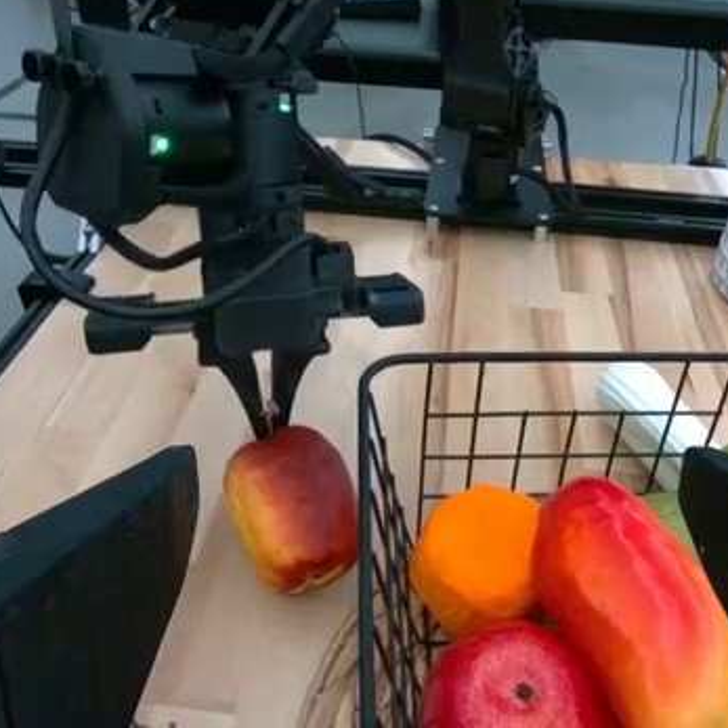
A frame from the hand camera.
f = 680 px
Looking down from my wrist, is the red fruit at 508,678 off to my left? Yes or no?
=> no
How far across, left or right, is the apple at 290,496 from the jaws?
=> 6.0 centimeters to the left
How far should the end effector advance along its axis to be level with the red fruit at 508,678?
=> 10.3 centimeters
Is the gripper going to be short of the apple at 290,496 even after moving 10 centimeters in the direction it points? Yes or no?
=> yes
